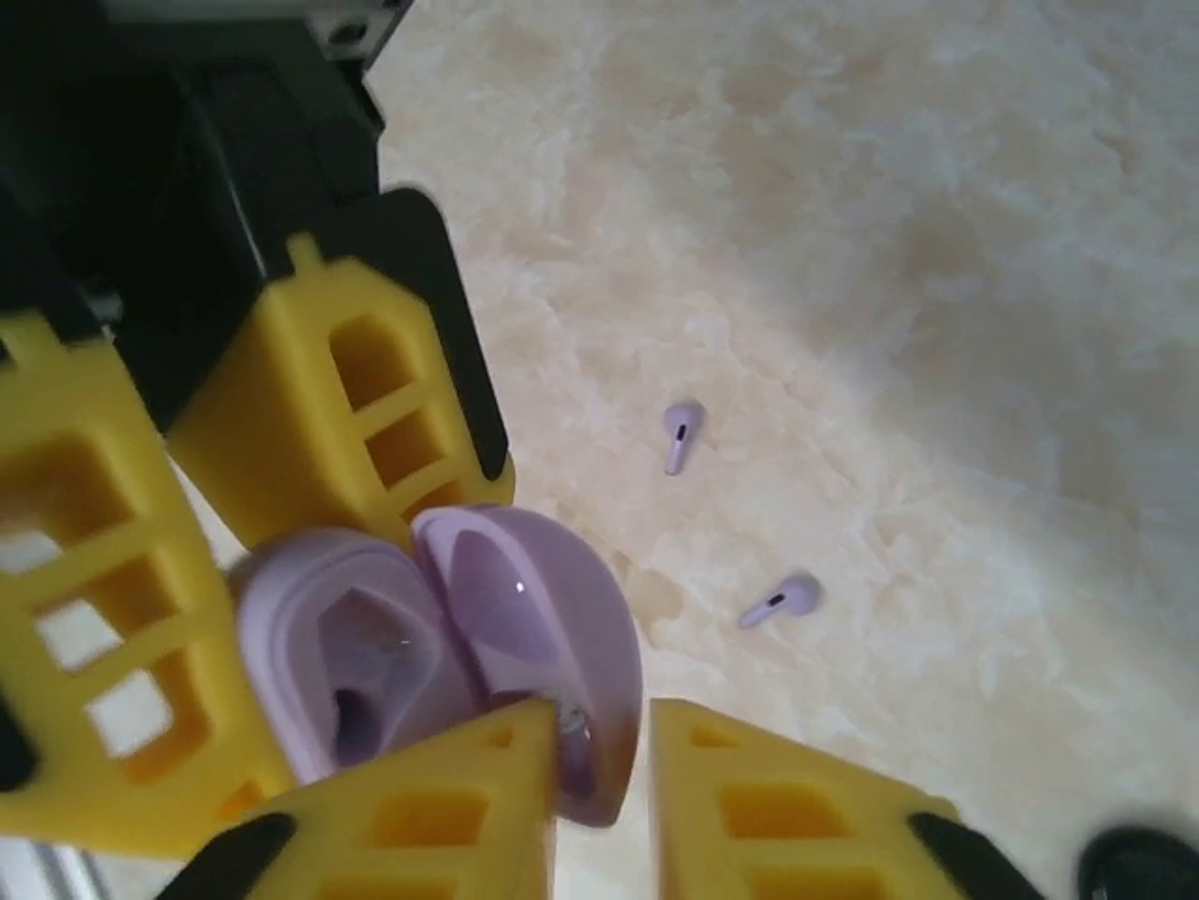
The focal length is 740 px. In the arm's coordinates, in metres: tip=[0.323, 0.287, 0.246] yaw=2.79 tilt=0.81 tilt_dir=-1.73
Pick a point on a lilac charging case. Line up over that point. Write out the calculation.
Lilac charging case: pixel (377, 647)
Where the gripper would land: (604, 736)
Gap right in the picture: about -0.023 m
Gap up in the picture: about 0.010 m
Picture right, in the arm's axes = (cos(yaw), sin(yaw)) = (cos(2.79), sin(2.79)) = (-0.939, 0.344)
Picture up, in the arm's axes = (-sin(yaw), cos(yaw)) = (-0.344, -0.939)
Move = gap right * picture right + gap up * picture up = -0.023 * (-0.939, 0.344) + 0.010 * (-0.344, -0.939) = (0.018, -0.017) m
New position = tip + move = (0.323, 0.287) + (0.018, -0.017) = (0.341, 0.270) m
Length of the move = sqrt(0.018^2 + (-0.017)^2) = 0.025 m
Lined up before moving (within 0.02 m)? 0.025 >= 0.02, so no
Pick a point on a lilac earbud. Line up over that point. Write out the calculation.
Lilac earbud: pixel (684, 417)
Where the gripper would land: (604, 736)
Gap right in the picture: about -0.003 m
Gap up in the picture: about 0.134 m
Picture right, in the arm's axes = (cos(yaw), sin(yaw)) = (cos(2.79), sin(2.79)) = (-0.939, 0.344)
Picture up, in the arm's axes = (-sin(yaw), cos(yaw)) = (-0.344, -0.939)
Move = gap right * picture right + gap up * picture up = -0.003 * (-0.939, 0.344) + 0.134 * (-0.344, -0.939) = (-0.043, -0.127) m
New position = tip + move = (0.323, 0.287) + (-0.043, -0.127) = (0.280, 0.160) m
Length of the move = sqrt((-0.043)^2 + (-0.127)^2) = 0.134 m
Lined up before moving (within 0.02 m)? 0.134 >= 0.02, so no
